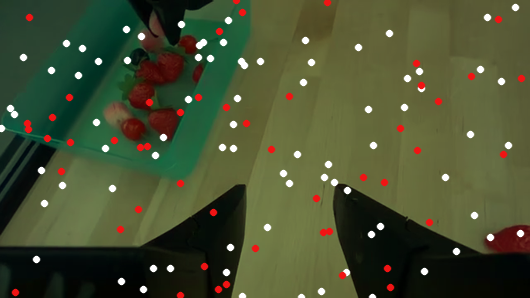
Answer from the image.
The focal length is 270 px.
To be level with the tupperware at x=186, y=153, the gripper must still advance 0.146 m.
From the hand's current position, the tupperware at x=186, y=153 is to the left.
